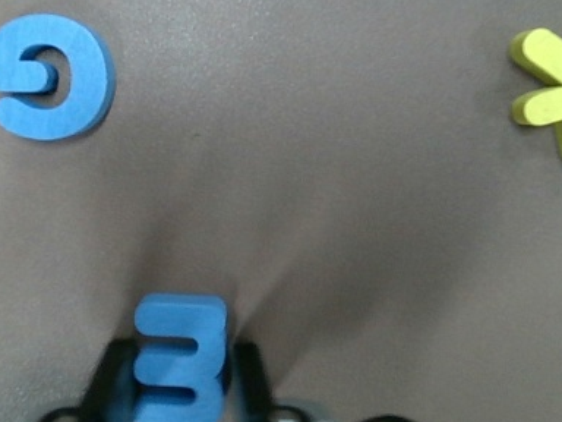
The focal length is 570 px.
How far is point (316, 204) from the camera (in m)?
0.15
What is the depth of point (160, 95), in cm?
14.5
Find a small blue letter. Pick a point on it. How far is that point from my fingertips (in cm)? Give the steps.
Where the fingertips would meet: at (182, 369), depth: about 16.4 cm
Small blue letter: at (13, 72), depth: about 14.1 cm
Forward = object depth - fingertip depth = 14.1 - 16.4 = -2.3 cm
Right of the fingertips: about -4.1 cm
Down from the fingertips: about -8.2 cm
Distance = sqrt(forward^2 + right^2 + down^2) = sqrt((-2.3)^2 + (-4.1)^2 + (-8.2)^2) = 9.5 cm
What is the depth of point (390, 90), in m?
0.14
